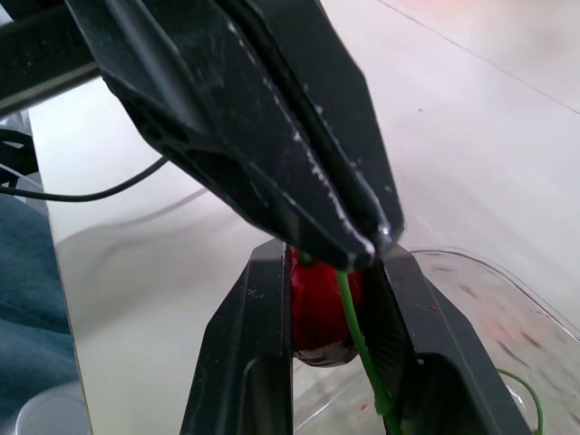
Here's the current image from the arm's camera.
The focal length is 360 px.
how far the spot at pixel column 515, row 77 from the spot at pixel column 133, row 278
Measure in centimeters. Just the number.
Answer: 33.3
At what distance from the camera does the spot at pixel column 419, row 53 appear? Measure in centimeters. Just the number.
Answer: 32.4
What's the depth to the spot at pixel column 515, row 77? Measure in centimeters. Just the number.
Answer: 28.4
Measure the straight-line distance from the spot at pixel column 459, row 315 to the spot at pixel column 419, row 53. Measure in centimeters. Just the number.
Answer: 32.2
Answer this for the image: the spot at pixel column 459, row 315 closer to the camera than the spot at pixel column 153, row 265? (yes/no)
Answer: yes
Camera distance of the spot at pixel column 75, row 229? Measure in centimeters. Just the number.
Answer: 29.6
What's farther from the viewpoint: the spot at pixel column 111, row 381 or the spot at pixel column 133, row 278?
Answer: spot at pixel column 133, row 278
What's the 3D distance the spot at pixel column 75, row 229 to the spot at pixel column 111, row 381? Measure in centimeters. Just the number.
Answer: 13.5
